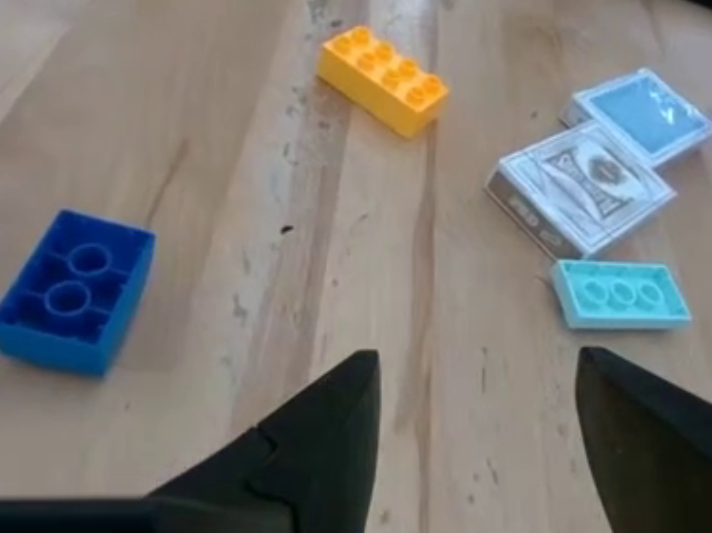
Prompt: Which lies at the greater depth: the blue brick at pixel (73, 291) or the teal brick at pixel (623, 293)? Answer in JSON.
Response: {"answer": "teal brick"}

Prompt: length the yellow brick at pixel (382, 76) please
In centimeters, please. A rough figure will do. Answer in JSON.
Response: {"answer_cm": 7}

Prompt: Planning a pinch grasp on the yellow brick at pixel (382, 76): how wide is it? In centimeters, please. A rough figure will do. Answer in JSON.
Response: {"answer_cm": 4}

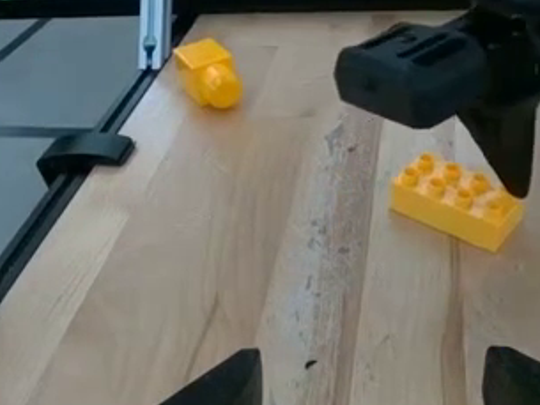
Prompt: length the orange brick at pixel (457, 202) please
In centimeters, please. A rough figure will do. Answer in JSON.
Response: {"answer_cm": 7}

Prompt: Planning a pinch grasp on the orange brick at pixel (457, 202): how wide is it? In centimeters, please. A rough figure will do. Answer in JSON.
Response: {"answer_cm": 4}

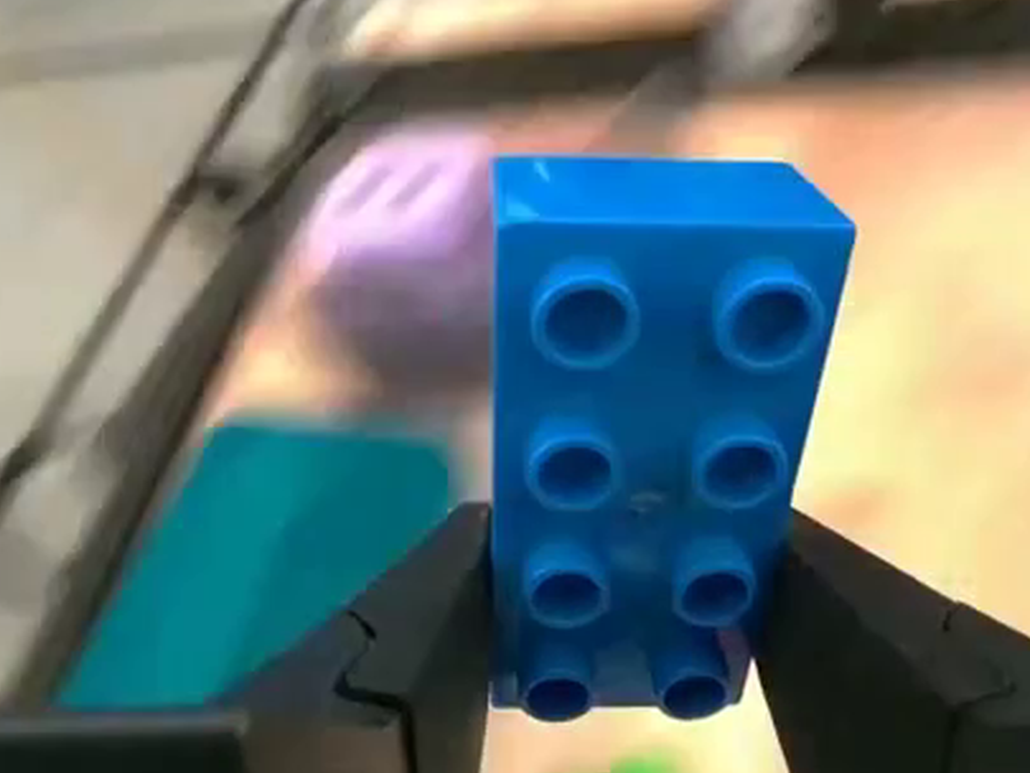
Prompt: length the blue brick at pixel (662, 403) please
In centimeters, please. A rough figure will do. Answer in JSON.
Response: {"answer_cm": 6}

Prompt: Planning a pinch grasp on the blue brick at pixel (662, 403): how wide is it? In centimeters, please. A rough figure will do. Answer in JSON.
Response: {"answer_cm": 3}

